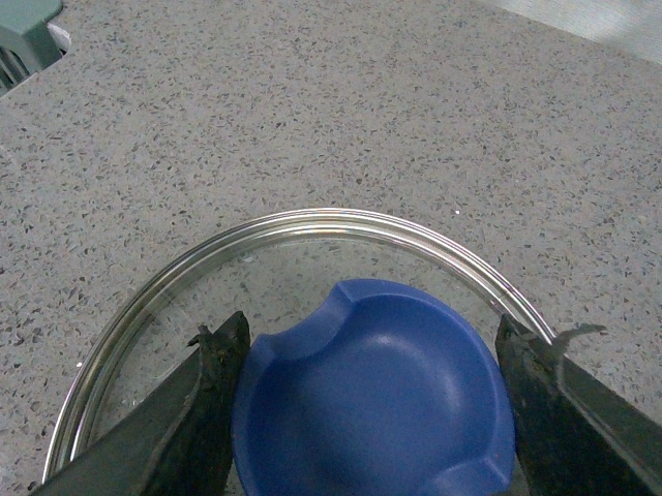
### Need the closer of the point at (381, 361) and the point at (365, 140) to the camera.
the point at (381, 361)

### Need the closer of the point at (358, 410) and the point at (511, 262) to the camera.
the point at (358, 410)

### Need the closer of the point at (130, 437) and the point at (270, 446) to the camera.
the point at (130, 437)

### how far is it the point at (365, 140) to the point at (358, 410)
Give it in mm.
around 144 millimetres

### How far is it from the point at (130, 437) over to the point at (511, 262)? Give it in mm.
around 155 millimetres

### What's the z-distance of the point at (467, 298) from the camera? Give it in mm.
around 160 millimetres

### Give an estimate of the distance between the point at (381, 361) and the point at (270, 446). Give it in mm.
around 30 millimetres

